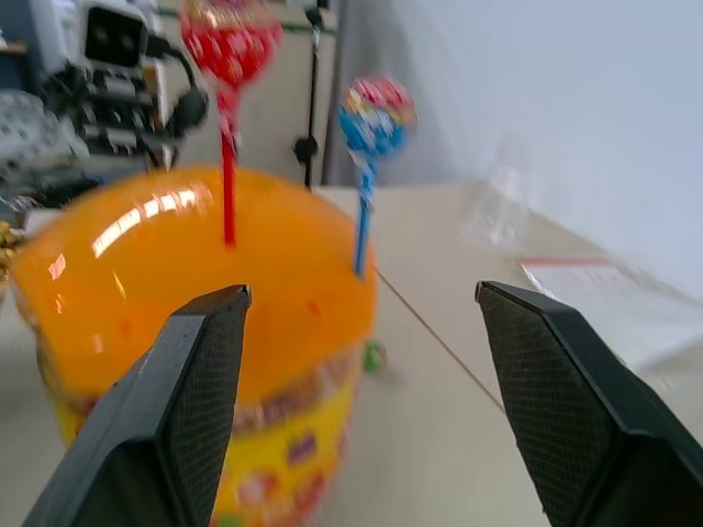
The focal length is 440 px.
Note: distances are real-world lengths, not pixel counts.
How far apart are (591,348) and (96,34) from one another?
33.6 centimetres

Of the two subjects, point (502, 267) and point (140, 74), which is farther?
point (502, 267)

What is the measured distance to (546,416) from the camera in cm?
7.2

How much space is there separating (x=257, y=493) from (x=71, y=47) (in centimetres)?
29.2

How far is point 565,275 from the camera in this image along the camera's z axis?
0.554m

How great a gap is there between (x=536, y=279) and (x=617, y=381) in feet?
1.694

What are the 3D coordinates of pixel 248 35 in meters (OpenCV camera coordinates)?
(-0.029, -0.067, 0.126)

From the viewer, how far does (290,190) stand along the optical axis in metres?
0.206

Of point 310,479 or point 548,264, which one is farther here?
point 548,264

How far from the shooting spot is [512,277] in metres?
0.528

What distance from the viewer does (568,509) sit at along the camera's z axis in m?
0.066

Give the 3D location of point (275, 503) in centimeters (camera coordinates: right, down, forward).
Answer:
(-3.0, 10.0, 17.9)

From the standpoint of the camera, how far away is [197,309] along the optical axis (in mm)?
82

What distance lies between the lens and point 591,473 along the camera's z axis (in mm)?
61

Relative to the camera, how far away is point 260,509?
0.177m

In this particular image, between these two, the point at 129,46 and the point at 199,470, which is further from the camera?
the point at 129,46

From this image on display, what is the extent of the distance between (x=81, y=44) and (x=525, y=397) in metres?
0.331

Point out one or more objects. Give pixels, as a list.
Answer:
- pink-blue lollipop (374, 109)
